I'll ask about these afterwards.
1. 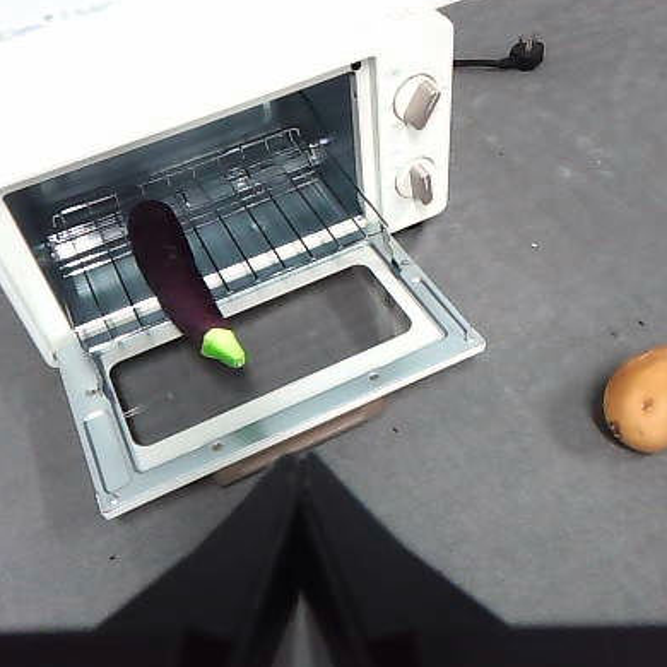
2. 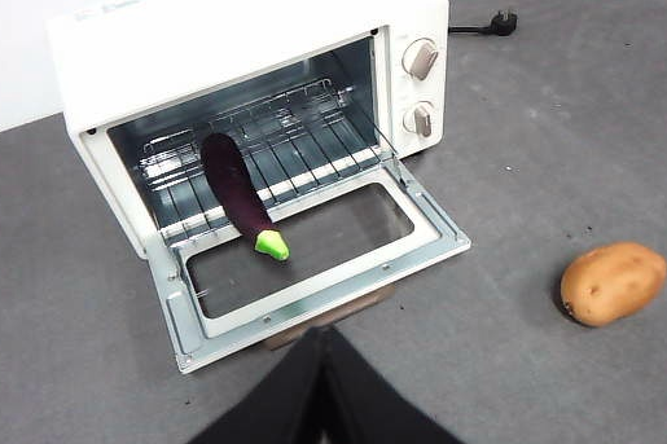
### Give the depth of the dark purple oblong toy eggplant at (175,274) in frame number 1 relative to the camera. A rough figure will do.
Somewhere near 22 inches.

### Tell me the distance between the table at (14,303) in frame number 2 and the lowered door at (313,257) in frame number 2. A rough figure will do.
Close to 13 inches.

